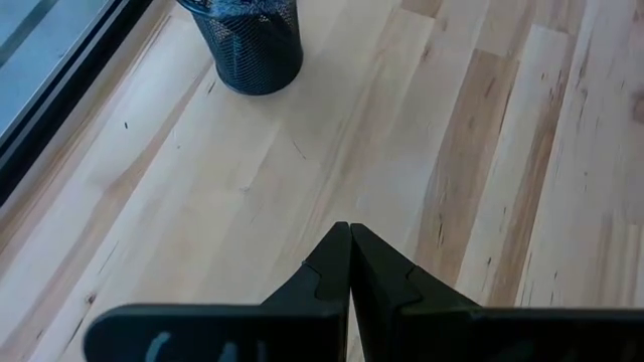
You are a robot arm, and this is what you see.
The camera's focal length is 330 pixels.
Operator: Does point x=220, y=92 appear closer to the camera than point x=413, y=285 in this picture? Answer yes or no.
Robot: No
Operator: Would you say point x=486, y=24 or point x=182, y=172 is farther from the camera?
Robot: point x=486, y=24
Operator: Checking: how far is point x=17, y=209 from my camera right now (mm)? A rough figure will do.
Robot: 264
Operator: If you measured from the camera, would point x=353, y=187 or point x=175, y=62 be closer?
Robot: point x=353, y=187
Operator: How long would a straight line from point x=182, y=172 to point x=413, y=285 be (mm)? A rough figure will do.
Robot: 250
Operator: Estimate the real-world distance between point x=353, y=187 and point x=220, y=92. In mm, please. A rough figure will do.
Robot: 149
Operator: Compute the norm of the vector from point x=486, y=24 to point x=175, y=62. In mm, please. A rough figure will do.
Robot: 301
